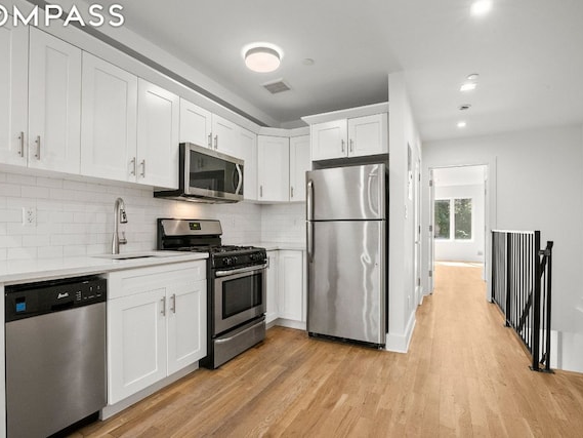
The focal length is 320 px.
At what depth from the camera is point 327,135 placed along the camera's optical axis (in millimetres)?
3542

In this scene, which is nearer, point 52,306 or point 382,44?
point 52,306

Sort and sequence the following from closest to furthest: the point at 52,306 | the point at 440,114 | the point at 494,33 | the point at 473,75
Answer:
the point at 52,306 → the point at 494,33 → the point at 473,75 → the point at 440,114

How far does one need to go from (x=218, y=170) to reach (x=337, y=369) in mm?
2078

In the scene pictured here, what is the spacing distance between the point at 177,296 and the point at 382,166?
83.3 inches

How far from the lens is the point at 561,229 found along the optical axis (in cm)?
495

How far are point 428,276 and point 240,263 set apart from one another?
3939mm

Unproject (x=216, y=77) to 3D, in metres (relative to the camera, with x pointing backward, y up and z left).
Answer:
(-3.24, 1.42, 0.75)

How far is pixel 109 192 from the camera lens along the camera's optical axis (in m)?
2.54

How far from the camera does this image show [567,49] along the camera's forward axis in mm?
2782

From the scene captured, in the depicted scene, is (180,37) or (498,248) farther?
(498,248)

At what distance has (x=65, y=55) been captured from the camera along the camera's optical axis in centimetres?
195

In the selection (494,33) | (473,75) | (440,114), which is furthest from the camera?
(440,114)

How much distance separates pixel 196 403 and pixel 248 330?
948 millimetres

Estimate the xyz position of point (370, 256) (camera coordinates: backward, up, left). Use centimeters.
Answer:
(-312, -36, -75)

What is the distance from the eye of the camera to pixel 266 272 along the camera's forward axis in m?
3.44

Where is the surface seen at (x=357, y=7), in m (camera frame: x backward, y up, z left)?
(-2.22, 1.44, -0.45)

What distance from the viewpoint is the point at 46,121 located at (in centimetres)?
187

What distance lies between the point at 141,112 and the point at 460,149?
5.04m

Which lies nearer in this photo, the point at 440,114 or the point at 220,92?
the point at 220,92

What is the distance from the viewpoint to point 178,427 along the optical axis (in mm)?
1866

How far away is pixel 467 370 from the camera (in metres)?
2.69

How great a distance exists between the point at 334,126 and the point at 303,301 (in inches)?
76.2
